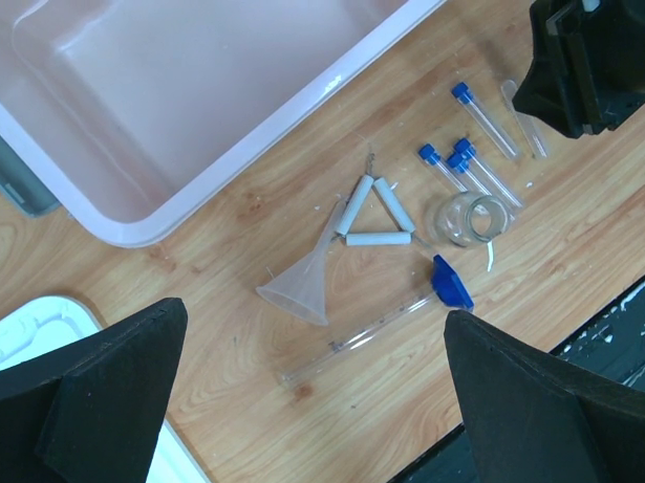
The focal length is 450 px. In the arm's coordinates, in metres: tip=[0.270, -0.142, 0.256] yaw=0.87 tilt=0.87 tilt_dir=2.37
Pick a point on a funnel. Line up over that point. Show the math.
Funnel: pixel (293, 290)
Where the gripper would land: (294, 278)
Error right in the image ≈ -0.001 m
Error up in the image ≈ -0.010 m
Image right, in the arm's axes = (cos(yaw), sin(yaw)) = (cos(0.87), sin(0.87)) = (0.645, 0.764)
Image up, in the arm's axes = (-sin(yaw), cos(yaw)) = (-0.764, 0.645)
Move = error right × image right + error up × image up = -0.001 × (0.645, 0.764) + (-0.010) × (-0.764, 0.645) = (0.007, -0.007) m
Target = tip + move = (0.270, -0.142) + (0.007, -0.007) = (0.277, -0.149) m
Distance to move = √(0.007² + (-0.007)²) = 0.010 m
Lined up before moving (within 0.02 m)? 0.010 < 0.02, so yes
